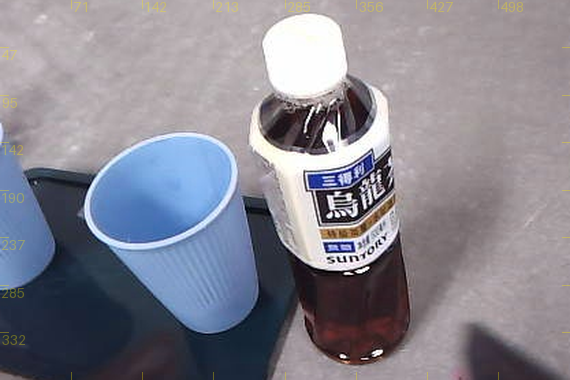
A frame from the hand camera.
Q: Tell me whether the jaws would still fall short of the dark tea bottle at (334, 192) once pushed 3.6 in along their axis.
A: Yes.
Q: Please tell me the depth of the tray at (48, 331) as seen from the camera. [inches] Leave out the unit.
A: 15.7
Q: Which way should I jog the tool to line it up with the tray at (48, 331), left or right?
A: left
